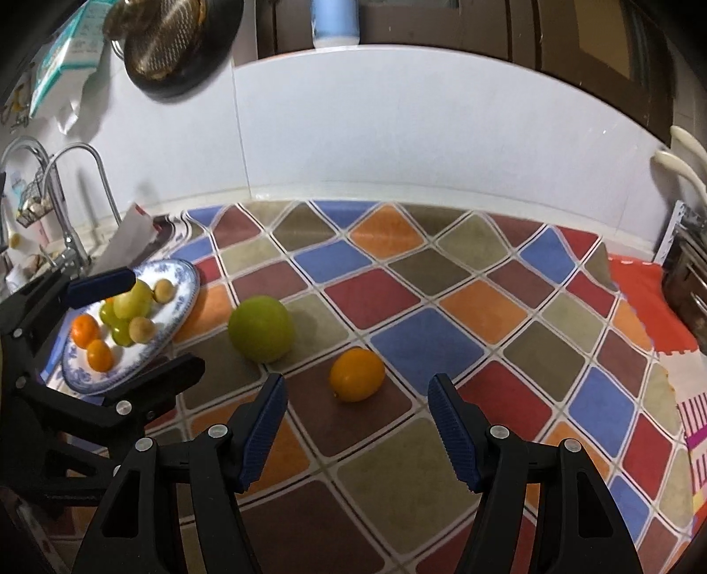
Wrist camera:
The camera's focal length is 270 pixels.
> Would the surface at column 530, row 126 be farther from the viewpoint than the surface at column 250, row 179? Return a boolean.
false
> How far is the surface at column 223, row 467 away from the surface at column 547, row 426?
roughly 19.9 cm
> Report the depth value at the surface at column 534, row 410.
Roughly 15.7 cm from the viewpoint.
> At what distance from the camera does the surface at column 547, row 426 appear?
14.6 cm, roughly.
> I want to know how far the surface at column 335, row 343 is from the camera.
About 21.5 cm from the camera.
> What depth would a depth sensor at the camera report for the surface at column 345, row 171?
That's 32.5 cm.
